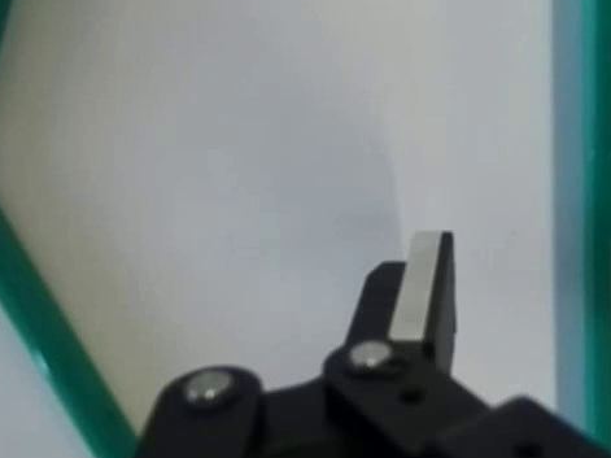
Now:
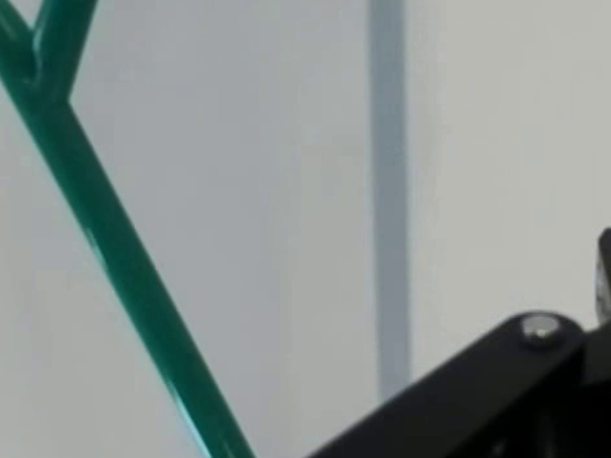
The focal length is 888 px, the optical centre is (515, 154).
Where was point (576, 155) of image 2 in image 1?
hidden
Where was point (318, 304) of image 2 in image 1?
out of view
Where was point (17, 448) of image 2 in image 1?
out of view
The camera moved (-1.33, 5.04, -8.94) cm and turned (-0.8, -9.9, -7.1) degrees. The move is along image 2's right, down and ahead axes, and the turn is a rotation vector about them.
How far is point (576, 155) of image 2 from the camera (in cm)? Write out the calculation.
Same point in image 1: hidden, so can't triangulate
Estimated depth ≈ 26.6 cm
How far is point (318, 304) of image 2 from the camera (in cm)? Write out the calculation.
Same point in image 1: out of view, so can't triangulate
Estimated depth ≈ 29.2 cm
